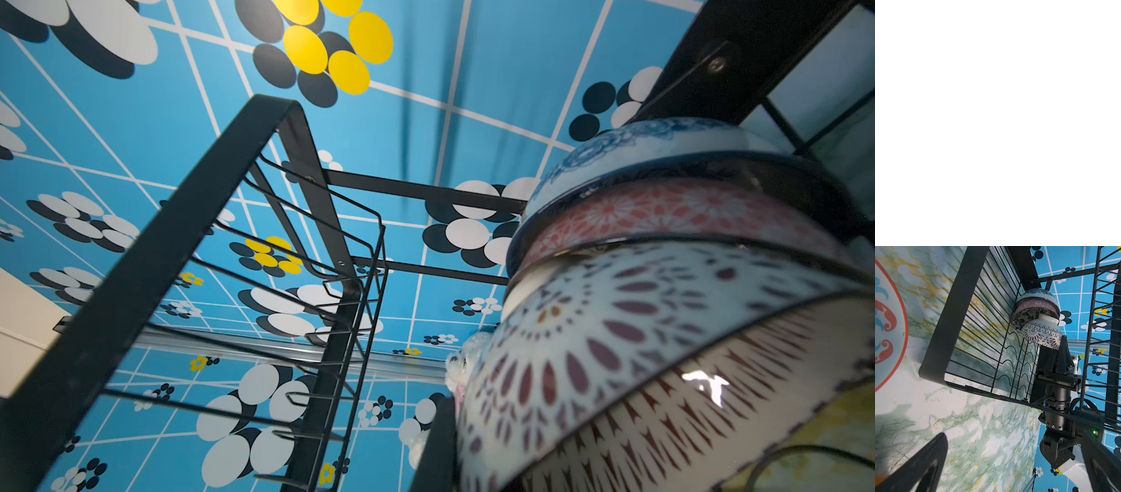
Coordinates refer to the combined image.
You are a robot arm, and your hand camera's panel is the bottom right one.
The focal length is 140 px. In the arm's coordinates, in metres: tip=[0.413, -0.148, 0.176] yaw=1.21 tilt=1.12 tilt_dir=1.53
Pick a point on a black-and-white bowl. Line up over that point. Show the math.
Black-and-white bowl: at (1042, 335)
Spot straight below the gripper: (894, 395)
Gap right in the image ≈ 0.232 m
Gap up in the image ≈ 0.066 m
Image right, in the arm's axes = (cos(yaw), sin(yaw)) = (cos(1.21), sin(1.21)) = (0.353, 0.936)
Image up, in the arm's axes = (-sin(yaw), cos(yaw)) = (-0.936, 0.353)
Move = gap right * image right + gap up * image up = 0.232 * (0.353, 0.936) + 0.066 * (-0.936, 0.353) = (0.020, 0.240) m
Target = tip + move = (0.413, -0.148) + (0.020, 0.240) = (0.433, 0.092) m
Distance to move = sqrt(0.020^2 + 0.240^2) = 0.241 m
Lined up before the move (within 0.02 m)? 0.241 >= 0.02, so no
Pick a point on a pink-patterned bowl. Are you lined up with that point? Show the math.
Pink-patterned bowl: at (1036, 305)
Spot straight below the gripper: (894, 395)
Gap right in the image ≈ 0.240 m
Gap up in the image ≈ 0.128 m
Image right, in the arm's axes = (cos(yaw), sin(yaw)) = (cos(1.21), sin(1.21)) = (0.353, 0.936)
Image up, in the arm's axes = (-sin(yaw), cos(yaw)) = (-0.936, 0.353)
Move = gap right * image right + gap up * image up = 0.240 * (0.353, 0.936) + 0.128 * (-0.936, 0.353) = (-0.035, 0.270) m
Target = tip + move = (0.413, -0.148) + (-0.035, 0.270) = (0.378, 0.122) m
Distance to move = sqrt((-0.035)^2 + 0.270^2) = 0.272 m
Lined up (within 0.02 m)? 0.272 >= 0.02, so no
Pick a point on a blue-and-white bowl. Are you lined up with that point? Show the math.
Blue-and-white bowl: at (1038, 293)
Spot straight below the gripper: (894, 395)
Gap right in the image ≈ 0.257 m
Gap up in the image ≈ 0.155 m
Image right, in the arm's axes = (cos(yaw), sin(yaw)) = (cos(1.21), sin(1.21)) = (0.353, 0.936)
Image up, in the arm's axes = (-sin(yaw), cos(yaw)) = (-0.936, 0.353)
Move = gap right * image right + gap up * image up = 0.257 * (0.353, 0.936) + 0.155 * (-0.936, 0.353) = (-0.054, 0.295) m
Target = tip + move = (0.413, -0.148) + (-0.054, 0.295) = (0.359, 0.147) m
Distance to move = sqrt((-0.054)^2 + 0.295^2) = 0.300 m
Lined up (within 0.02 m)? 0.300 >= 0.02, so no
